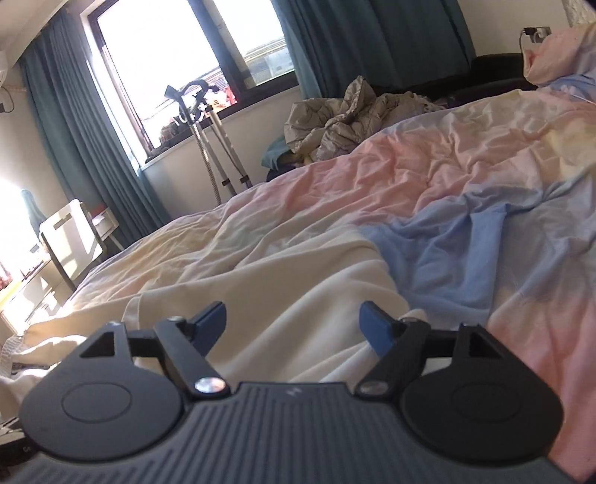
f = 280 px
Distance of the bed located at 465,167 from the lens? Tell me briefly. Maybe 40.2 cm.
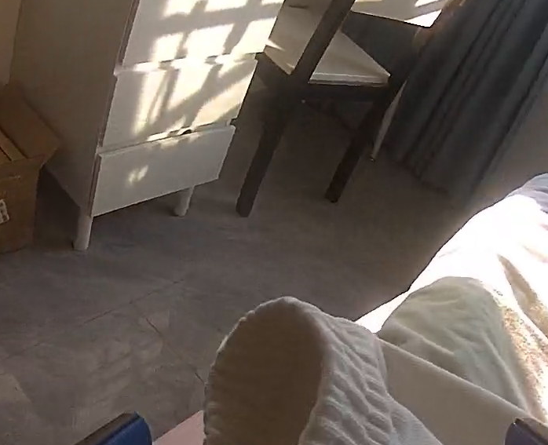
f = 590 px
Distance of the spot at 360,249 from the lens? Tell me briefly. Maybe 155.3 cm.
